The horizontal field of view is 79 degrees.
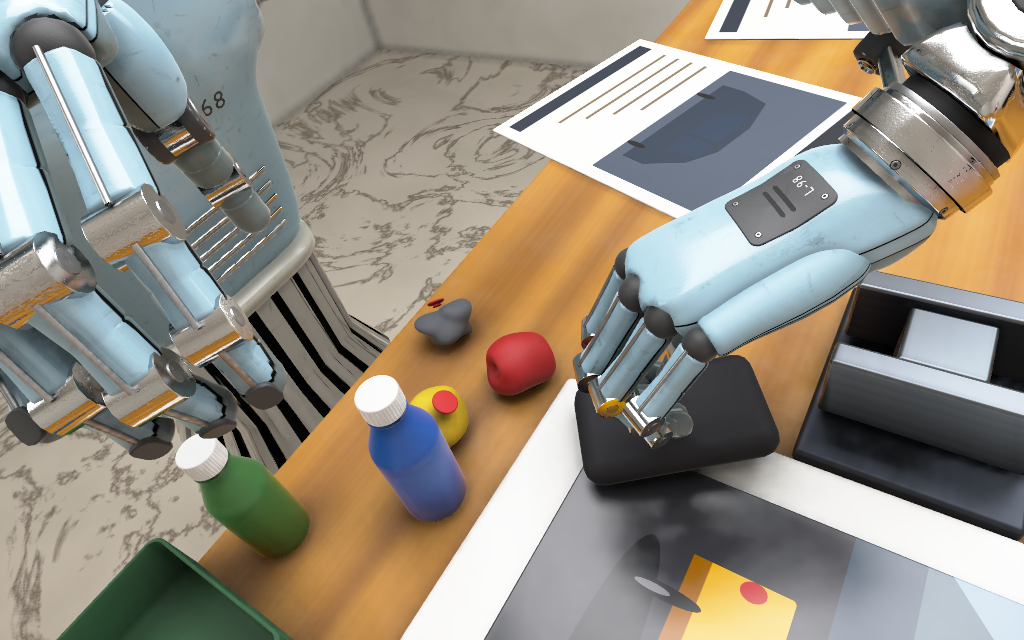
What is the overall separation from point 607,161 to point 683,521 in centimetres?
43.6

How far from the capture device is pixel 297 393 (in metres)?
0.741

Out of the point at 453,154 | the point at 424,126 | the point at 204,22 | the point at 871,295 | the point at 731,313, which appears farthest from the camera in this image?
the point at 424,126

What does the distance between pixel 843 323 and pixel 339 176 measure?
2.096m

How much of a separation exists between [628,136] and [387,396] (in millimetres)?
496

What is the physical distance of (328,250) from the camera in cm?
199.8

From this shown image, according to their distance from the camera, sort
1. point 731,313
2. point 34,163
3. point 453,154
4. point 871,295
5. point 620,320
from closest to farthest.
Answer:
point 34,163 → point 731,313 → point 620,320 → point 871,295 → point 453,154

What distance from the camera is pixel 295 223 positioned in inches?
26.91

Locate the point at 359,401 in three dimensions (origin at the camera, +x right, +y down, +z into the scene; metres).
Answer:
(-0.091, 0.049, 0.371)

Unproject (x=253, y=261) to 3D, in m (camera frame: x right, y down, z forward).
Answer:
(-0.269, -0.061, 0.644)

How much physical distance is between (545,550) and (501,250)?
12.87 inches

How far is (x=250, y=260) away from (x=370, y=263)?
1.287 meters

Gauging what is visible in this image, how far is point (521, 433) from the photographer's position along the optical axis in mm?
487

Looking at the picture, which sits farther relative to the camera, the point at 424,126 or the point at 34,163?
the point at 424,126

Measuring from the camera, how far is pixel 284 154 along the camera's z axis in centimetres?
249.9

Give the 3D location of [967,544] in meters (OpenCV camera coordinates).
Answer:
(0.266, 0.131, 0.362)

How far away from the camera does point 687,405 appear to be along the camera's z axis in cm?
42.1

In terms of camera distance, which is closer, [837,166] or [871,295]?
[837,166]

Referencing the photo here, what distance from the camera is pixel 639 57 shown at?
0.858 metres

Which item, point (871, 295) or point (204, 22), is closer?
point (871, 295)

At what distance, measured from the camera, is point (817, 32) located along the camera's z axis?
80.8 centimetres

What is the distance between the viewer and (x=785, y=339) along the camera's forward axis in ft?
1.634

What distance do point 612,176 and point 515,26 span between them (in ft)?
6.978
